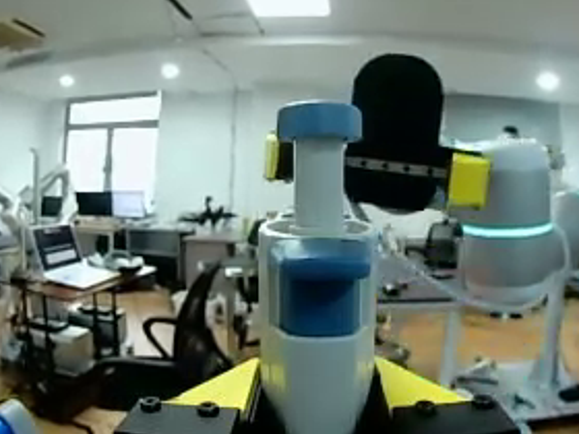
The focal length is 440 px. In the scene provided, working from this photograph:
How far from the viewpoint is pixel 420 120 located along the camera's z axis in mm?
281

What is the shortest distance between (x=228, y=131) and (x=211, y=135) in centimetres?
22.6

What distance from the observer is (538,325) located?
3.66 m

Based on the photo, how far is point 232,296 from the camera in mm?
2535

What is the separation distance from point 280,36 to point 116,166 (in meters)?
3.18

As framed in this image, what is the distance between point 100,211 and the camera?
5583mm

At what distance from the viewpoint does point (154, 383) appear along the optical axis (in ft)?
4.25

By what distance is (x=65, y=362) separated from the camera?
2274 millimetres

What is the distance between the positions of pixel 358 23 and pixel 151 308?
325.8 centimetres

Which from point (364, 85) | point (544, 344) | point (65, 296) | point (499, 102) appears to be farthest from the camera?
point (499, 102)

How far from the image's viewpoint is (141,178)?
221.71 inches

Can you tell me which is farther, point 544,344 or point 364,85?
point 544,344

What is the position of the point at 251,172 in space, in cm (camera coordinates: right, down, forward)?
(-47.4, -54.8, 542.2)

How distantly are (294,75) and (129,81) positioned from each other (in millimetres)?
2047

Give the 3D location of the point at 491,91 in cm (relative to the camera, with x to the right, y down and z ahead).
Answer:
(253.1, -156.7, 496.2)

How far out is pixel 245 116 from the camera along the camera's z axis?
213.53 inches

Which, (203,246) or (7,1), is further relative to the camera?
(203,246)
